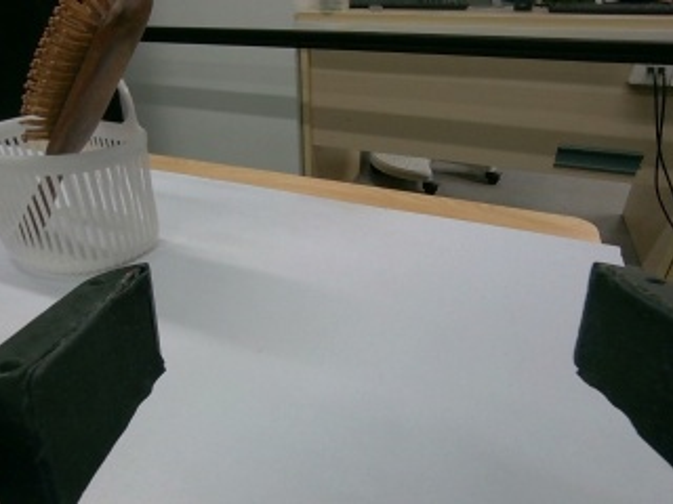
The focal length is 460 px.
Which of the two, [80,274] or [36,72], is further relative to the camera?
[80,274]

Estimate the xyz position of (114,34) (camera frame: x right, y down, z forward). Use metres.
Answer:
(-0.120, -0.117, 0.242)

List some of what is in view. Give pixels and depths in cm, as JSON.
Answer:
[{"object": "wooden paddle hairbrush", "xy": [83, 64], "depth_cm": 25.1}, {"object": "small white slatted basket", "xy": [66, 198], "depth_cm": 30.5}]

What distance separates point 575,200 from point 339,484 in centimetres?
204.0

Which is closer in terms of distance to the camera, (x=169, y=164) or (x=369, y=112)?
(x=169, y=164)

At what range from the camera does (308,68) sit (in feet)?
4.785

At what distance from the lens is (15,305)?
0.303 metres

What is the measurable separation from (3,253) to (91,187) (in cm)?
12.5

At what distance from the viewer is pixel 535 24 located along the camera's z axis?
3.892 feet

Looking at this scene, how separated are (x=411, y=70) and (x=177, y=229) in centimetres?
114.3

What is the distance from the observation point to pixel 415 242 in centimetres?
38.0

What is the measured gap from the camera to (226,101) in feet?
5.217

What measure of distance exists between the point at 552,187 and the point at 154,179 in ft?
6.388

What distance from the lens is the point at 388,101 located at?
142.6 cm

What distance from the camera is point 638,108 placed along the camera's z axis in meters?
1.186

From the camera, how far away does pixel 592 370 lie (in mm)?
93

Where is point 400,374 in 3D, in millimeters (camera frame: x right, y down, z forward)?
(35, 67, 250)
